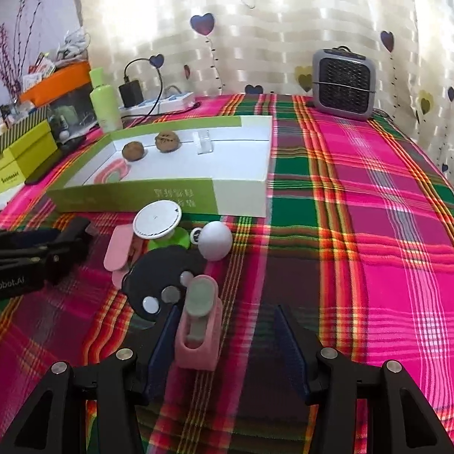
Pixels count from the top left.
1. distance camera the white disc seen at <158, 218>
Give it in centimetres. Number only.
14.4
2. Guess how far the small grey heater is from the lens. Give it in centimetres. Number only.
26.6
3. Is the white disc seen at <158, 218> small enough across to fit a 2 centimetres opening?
no
